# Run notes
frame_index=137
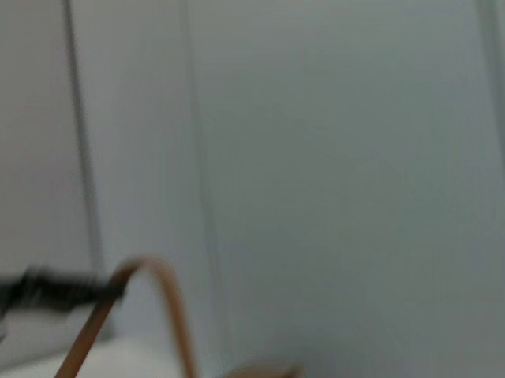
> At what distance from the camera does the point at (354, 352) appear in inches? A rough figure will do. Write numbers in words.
Nineteen inches
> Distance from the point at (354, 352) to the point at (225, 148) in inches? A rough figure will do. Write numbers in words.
Eleven inches
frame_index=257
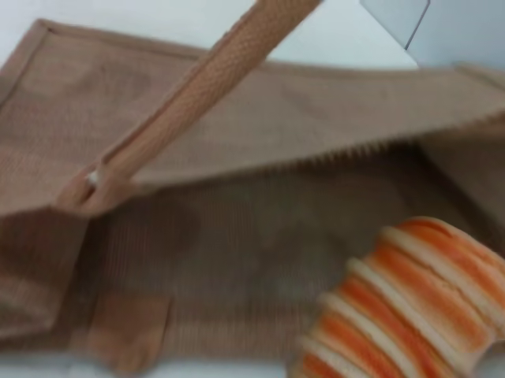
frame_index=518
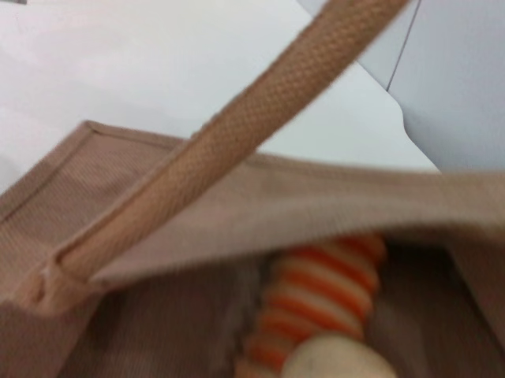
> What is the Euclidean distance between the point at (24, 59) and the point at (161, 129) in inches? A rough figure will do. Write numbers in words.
Six inches
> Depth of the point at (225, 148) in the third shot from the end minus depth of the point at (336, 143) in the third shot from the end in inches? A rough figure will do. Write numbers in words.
Five inches
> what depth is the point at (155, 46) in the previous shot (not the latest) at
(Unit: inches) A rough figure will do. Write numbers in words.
Fourteen inches
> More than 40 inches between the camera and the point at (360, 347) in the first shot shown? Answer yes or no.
No
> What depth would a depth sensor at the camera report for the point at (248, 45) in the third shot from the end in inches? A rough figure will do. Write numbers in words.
Twenty-three inches
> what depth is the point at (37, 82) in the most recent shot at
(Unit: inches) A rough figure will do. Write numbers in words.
Sixteen inches
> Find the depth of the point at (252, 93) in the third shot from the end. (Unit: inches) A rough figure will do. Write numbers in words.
Twenty-three inches
